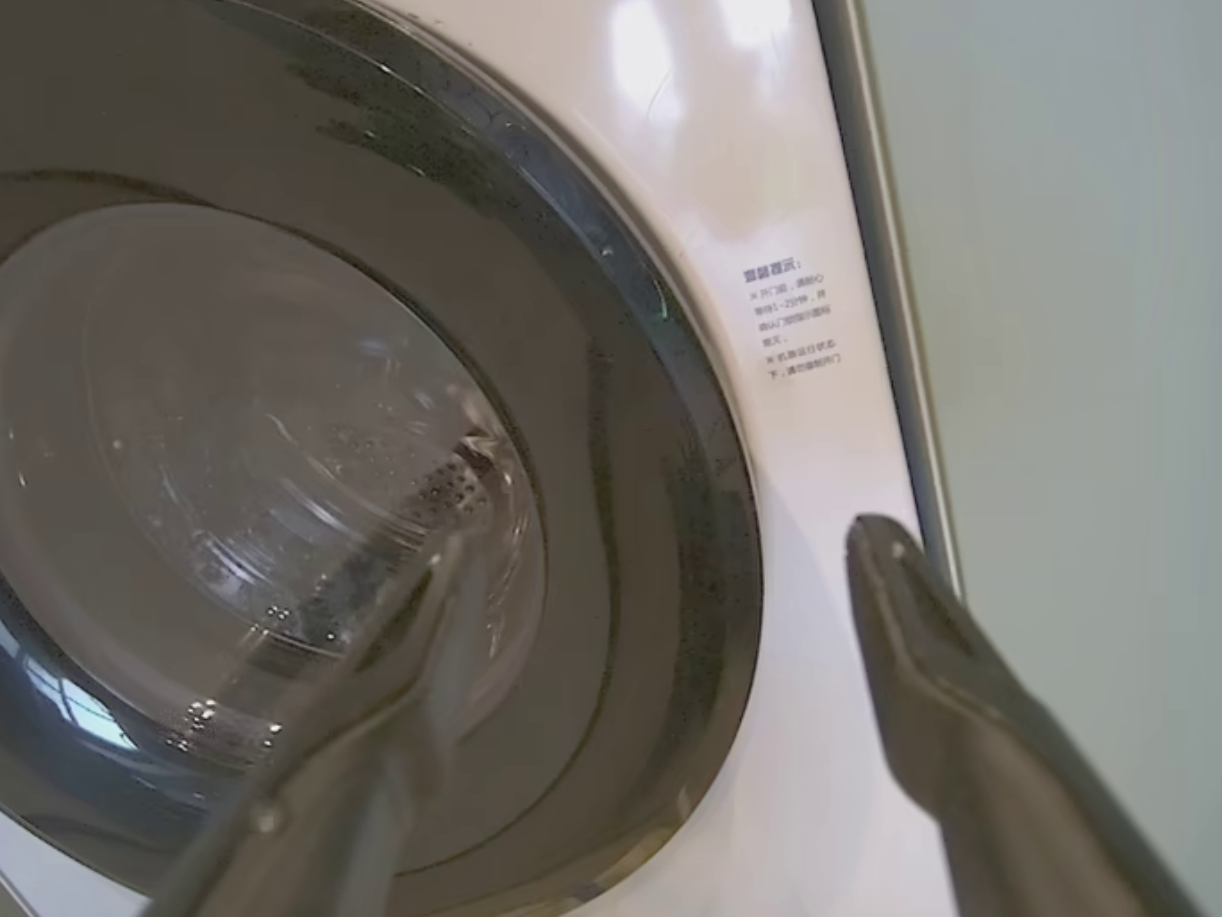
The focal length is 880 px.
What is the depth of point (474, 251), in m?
0.314
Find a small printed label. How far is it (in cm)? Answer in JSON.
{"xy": [788, 297], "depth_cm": 33.5}
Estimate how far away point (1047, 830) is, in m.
0.065
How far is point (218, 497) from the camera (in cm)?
42.1
